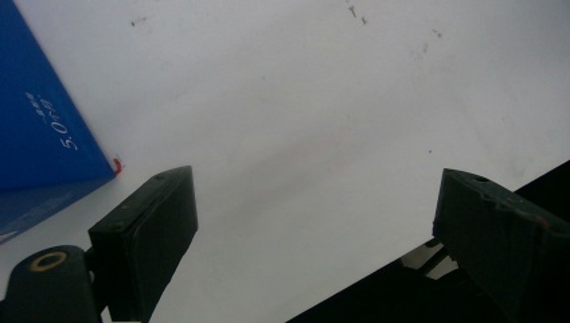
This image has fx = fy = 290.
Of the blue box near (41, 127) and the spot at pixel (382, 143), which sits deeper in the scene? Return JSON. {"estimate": "spot at pixel (382, 143)"}
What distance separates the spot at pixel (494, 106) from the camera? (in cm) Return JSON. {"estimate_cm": 20.1}
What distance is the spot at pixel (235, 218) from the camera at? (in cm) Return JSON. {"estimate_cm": 19.6}
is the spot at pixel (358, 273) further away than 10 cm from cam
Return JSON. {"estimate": true}
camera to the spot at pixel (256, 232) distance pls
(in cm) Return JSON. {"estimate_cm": 19.7}
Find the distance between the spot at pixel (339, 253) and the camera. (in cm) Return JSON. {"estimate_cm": 20.0}
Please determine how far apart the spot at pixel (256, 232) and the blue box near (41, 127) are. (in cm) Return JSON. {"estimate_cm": 13.2}
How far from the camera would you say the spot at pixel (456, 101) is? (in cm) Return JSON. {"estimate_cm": 20.0}
